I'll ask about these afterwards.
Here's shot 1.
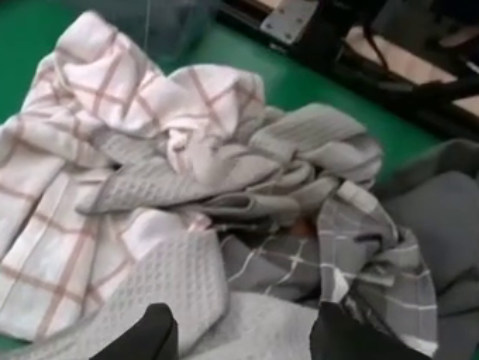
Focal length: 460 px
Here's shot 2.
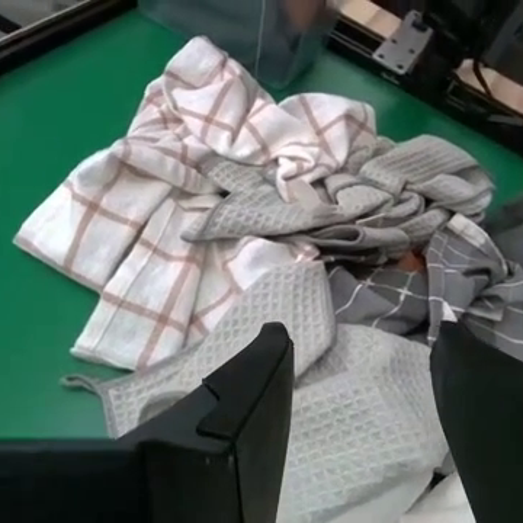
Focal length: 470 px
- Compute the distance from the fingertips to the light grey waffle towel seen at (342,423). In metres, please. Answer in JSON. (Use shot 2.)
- {"value_m": 0.180}
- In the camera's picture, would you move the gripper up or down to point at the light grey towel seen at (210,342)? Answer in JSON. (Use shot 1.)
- {"value": "down"}
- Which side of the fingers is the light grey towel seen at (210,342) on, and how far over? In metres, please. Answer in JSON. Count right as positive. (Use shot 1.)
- {"right_m": -0.004}
